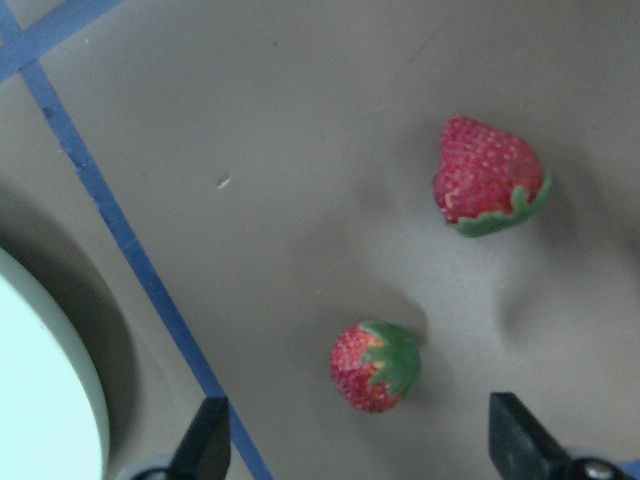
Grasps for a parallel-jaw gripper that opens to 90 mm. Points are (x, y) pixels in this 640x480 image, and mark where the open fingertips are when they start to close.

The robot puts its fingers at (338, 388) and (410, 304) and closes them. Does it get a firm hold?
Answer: Yes

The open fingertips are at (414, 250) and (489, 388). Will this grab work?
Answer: No

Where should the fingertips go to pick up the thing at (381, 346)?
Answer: [[305, 336], [451, 364]]

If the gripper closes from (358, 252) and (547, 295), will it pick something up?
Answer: No

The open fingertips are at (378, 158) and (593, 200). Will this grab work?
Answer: Yes

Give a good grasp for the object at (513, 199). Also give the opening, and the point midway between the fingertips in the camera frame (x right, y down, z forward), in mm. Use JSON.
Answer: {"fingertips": [[408, 219], [566, 127]], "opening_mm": 53, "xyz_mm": [50, -20, 144]}

